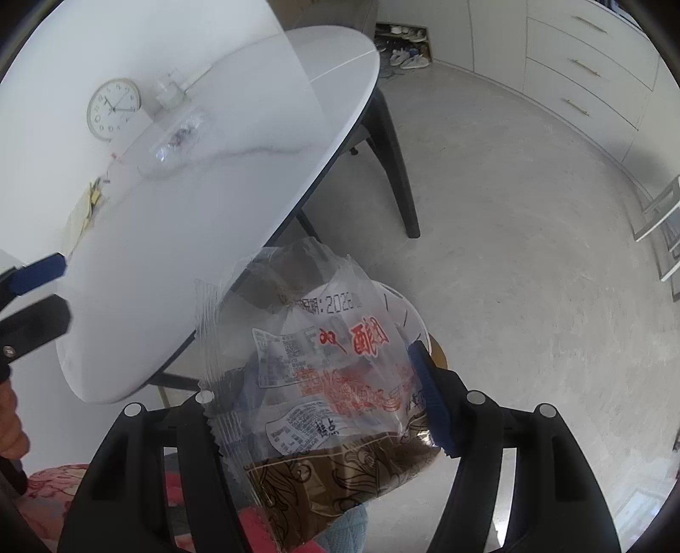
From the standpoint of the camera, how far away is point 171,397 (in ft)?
3.644

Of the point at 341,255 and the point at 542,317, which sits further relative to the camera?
the point at 341,255

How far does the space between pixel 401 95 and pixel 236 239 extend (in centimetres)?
170.4

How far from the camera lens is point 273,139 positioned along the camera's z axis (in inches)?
11.45

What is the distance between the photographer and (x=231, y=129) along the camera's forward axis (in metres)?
0.346

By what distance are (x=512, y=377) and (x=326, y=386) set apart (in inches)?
36.16

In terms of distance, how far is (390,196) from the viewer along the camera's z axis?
109.8 centimetres

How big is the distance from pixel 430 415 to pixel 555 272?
1.072 m

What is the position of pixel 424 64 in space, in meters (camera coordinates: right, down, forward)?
(0.665, -1.670, 1.439)

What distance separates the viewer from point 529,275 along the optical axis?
2.640 ft

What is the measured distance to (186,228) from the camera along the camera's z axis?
283 mm

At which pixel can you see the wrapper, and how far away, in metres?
(323,383), 0.083 metres

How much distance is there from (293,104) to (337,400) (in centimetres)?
38.4

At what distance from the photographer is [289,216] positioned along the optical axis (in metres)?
0.235

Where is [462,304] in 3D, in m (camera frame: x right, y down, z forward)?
(0.437, 0.087, 0.857)

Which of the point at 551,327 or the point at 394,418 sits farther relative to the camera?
the point at 551,327

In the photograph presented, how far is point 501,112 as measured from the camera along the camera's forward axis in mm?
1102

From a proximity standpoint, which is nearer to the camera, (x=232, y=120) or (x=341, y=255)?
(x=232, y=120)
